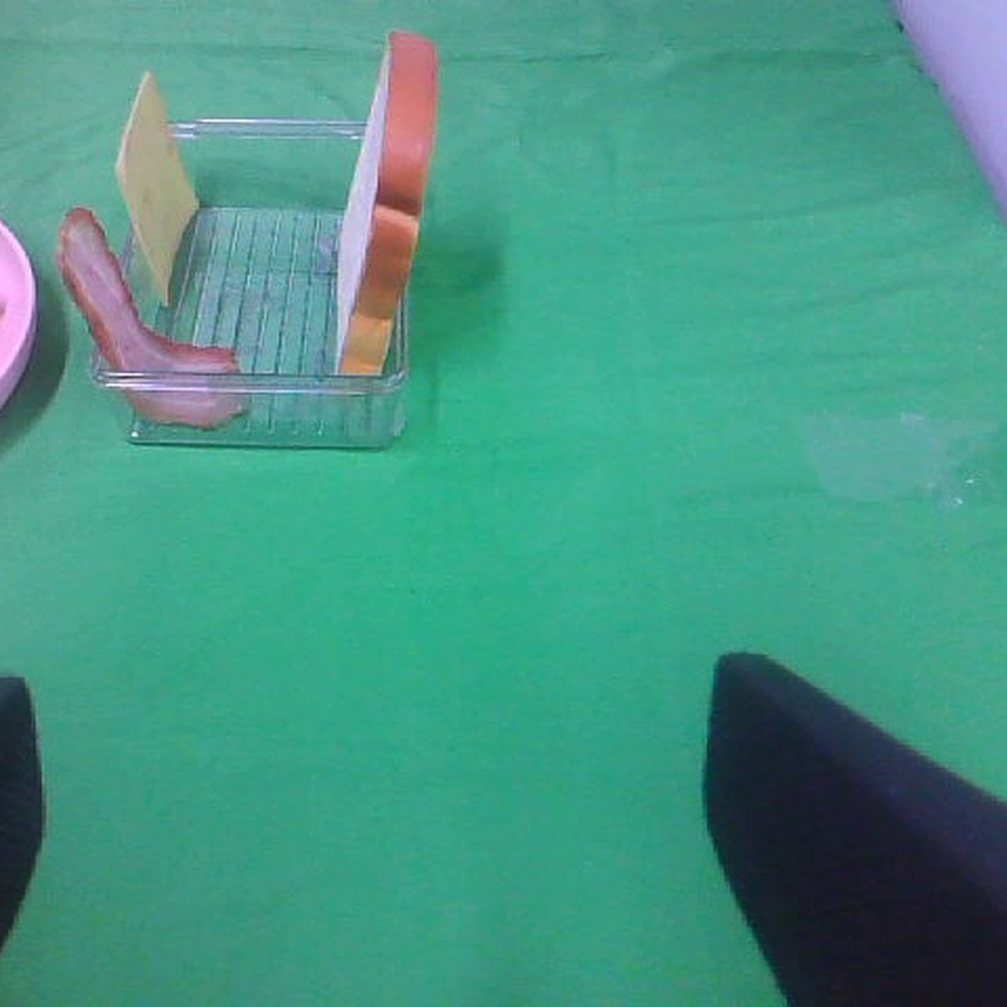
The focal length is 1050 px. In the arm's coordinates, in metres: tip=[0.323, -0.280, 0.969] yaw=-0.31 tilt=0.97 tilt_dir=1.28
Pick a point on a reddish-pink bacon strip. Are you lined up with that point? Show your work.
Reddish-pink bacon strip: pixel (93, 273)
Where the gripper would land, going straight down: below the picture
Error right in the picture ≈ -0.108 m
Error up in the picture ≈ 0.270 m
Picture right, in the arm's axes = (cos(yaw), sin(yaw)) = (cos(-0.31), sin(-0.31)) = (0.952, -0.305)
Picture up, in the arm's axes = (-sin(yaw), cos(yaw)) = (0.305, 0.952)
Move = error right · picture right + error up · picture up = -0.108 · (0.952, -0.305) + 0.270 · (0.305, 0.952) = (-0.020, 0.290) m
Target = tip + move = (0.323, -0.280) + (-0.020, 0.290) = (0.303, 0.010) m
Distance to move = √((-0.020)² + 0.290²) = 0.291 m
Lined up (within 0.02 m)? 0.291 ≥ 0.02, so no
